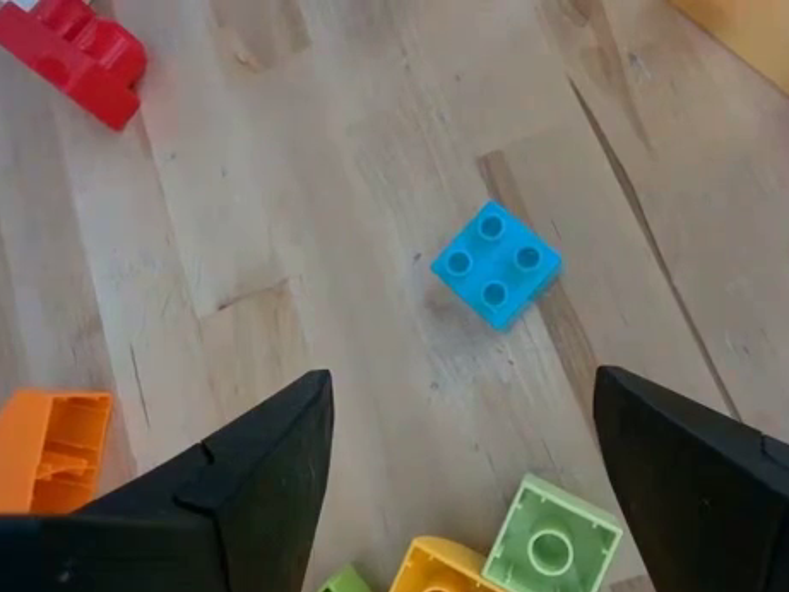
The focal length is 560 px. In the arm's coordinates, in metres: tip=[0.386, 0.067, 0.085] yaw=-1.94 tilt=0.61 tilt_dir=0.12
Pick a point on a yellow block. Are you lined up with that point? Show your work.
Yellow block: pixel (433, 580)
Spot straight below the gripper: (534, 400)
Error right in the picture ~ -0.031 m
Error up in the picture ~ -0.057 m
Picture right, in the arm's axes = (cos(yaw), sin(yaw)) = (cos(-1.94), sin(-1.94)) = (-0.361, -0.933)
Picture up, in the arm's axes = (-sin(yaw), cos(yaw)) = (0.933, -0.361)
Move = error right * picture right + error up * picture up = -0.031 * (-0.361, -0.933) + (-0.057) * (0.933, -0.361) = (-0.042, 0.050) m
New position = tip + move = (0.386, 0.067) + (-0.042, 0.050) = (0.344, 0.117) m
Length of the move = sqrt((-0.042)**2 + 0.050**2) = 0.065 m
Lined up (within 0.02 m)? 0.065 >= 0.02, so no
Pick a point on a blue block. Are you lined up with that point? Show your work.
Blue block: pixel (495, 262)
Spot straight below the gripper: (534, 400)
Error right in the picture ~ -0.009 m
Error up in the picture ~ 0.045 m
Picture right, in the arm's axes = (cos(yaw), sin(yaw)) = (cos(-1.94), sin(-1.94)) = (-0.361, -0.933)
Picture up, in the arm's axes = (-sin(yaw), cos(yaw)) = (0.933, -0.361)
Move = error right * picture right + error up * picture up = -0.009 * (-0.361, -0.933) + 0.045 * (0.933, -0.361) = (0.045, -0.008) m
New position = tip + move = (0.386, 0.067) + (0.045, -0.008) = (0.431, 0.059) m
Length of the move = sqrt(0.045**2 + (-0.008)**2) = 0.046 m
Lined up (within 0.02 m)? 0.046 >= 0.02, so no
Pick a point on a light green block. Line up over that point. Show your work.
Light green block: pixel (551, 546)
Spot straight below the gripper: (534, 400)
Error right in the picture ~ 0.006 m
Error up in the picture ~ -0.044 m
Picture right, in the arm's axes = (cos(yaw), sin(yaw)) = (cos(-1.94), sin(-1.94)) = (-0.361, -0.933)
Picture up, in the arm's axes = (-sin(yaw), cos(yaw)) = (0.933, -0.361)
Move = error right * picture right + error up * picture up = 0.006 * (-0.361, -0.933) + (-0.044) * (0.933, -0.361) = (-0.043, 0.010) m
New position = tip + move = (0.386, 0.067) + (-0.043, 0.010) = (0.343, 0.077) m
Length of the move = sqrt((-0.043)**2 + 0.010**2) = 0.044 m
Lined up before moving (within 0.02 m)? 0.044 >= 0.02, so no
